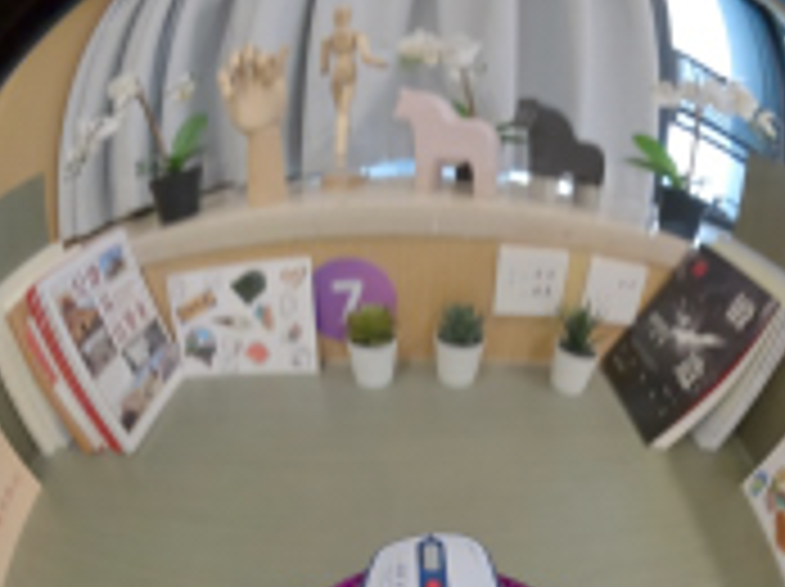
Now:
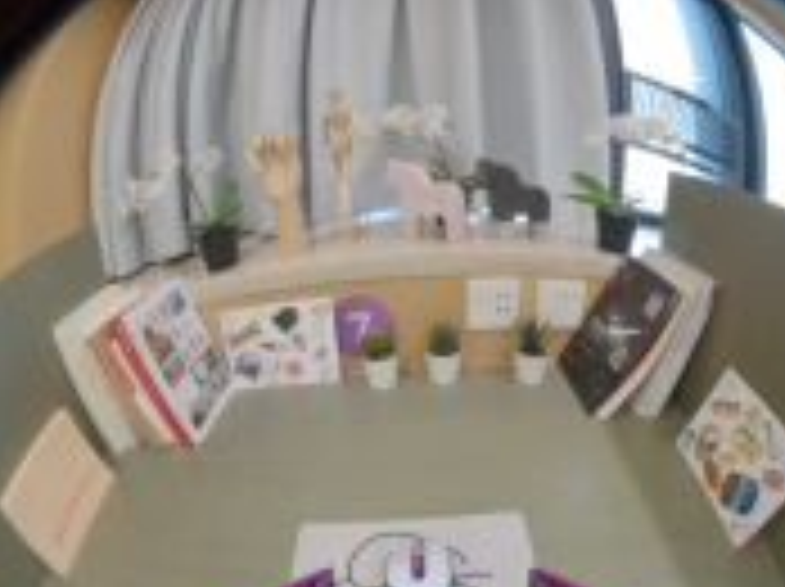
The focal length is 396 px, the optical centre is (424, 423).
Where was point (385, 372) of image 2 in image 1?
[379, 364]
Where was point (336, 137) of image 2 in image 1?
[337, 64]
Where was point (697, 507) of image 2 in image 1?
[765, 574]
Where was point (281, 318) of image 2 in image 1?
[244, 284]
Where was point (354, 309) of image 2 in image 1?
[341, 276]
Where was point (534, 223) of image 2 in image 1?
[584, 188]
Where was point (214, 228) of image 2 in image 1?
[173, 170]
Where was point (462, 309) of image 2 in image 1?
[489, 286]
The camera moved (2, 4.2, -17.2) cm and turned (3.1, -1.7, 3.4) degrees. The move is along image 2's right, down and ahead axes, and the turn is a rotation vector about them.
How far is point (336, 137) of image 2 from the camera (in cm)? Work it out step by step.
Same point in image 1: (337, 64)
Lens distortion: too large to triangulate
Depth ~ 58.2 cm
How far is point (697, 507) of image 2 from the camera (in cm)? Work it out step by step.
Same point in image 1: (765, 574)
Lens distortion: too large to triangulate
Depth ~ 42.1 cm
